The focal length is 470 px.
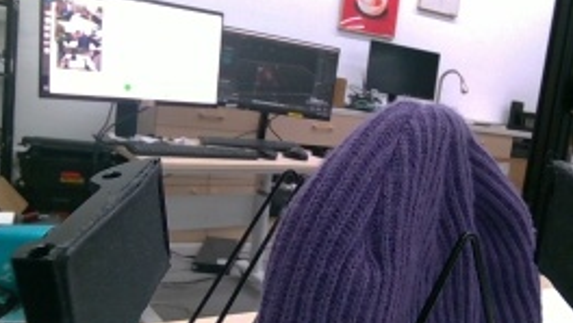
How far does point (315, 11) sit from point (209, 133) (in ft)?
4.340

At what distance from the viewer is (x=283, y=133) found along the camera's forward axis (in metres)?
2.789

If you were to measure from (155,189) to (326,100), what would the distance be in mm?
2047

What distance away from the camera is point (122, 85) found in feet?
5.467

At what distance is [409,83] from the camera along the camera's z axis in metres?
3.577

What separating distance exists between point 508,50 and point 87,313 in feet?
14.881

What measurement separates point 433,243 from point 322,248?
0.218ft

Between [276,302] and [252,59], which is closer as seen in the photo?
[276,302]

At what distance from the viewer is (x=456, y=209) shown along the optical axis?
0.207 meters

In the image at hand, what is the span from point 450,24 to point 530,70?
0.986 meters

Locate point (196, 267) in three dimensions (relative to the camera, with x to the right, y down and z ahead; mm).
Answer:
(-442, 524, 2346)

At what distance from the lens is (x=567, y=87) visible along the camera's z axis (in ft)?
4.561

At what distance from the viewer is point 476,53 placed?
3.914 meters

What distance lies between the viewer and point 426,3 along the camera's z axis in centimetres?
365.6

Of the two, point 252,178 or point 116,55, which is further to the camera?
point 252,178

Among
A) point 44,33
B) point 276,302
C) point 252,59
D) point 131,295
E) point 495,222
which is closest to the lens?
point 131,295

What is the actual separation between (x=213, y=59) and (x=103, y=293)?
1829 mm

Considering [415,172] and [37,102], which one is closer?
[415,172]

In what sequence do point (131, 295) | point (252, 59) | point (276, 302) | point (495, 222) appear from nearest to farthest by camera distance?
point (131, 295) → point (276, 302) → point (495, 222) → point (252, 59)

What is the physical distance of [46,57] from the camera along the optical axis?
1528 mm

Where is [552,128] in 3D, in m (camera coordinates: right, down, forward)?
(0.826, -0.102, 1.422)

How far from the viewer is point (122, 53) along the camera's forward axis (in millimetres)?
1644

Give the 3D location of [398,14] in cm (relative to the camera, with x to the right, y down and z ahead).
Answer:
(86.8, -114.5, 361.4)
